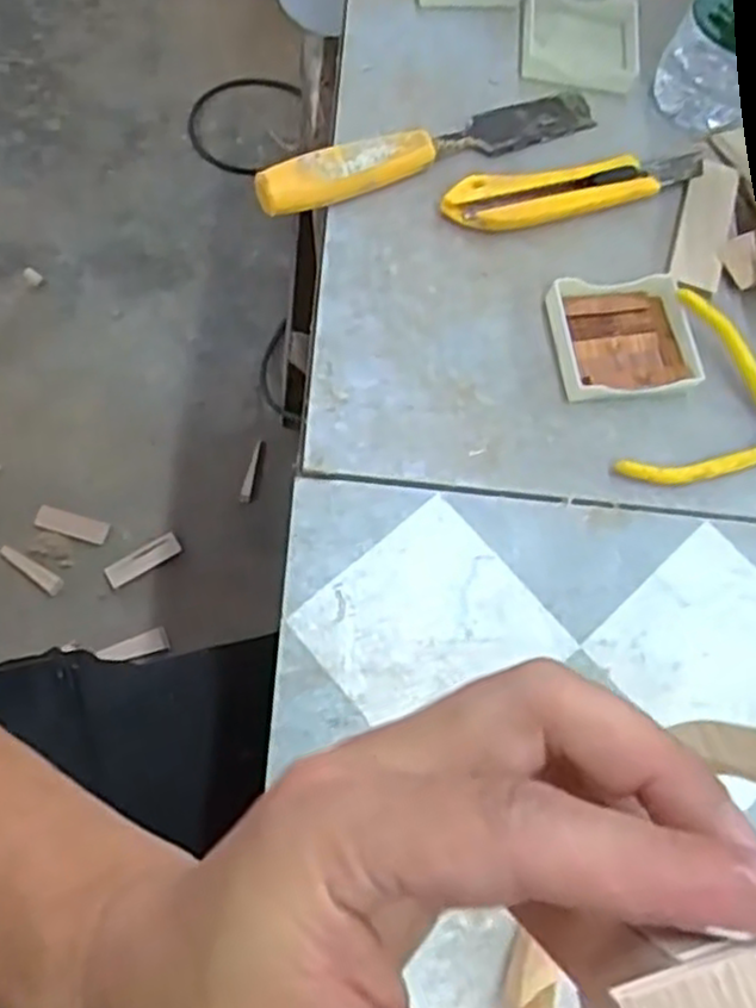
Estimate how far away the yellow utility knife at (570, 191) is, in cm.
51.9
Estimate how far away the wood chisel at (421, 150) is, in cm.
52.0
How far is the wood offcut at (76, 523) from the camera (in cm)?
114.1
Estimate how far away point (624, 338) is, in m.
0.481
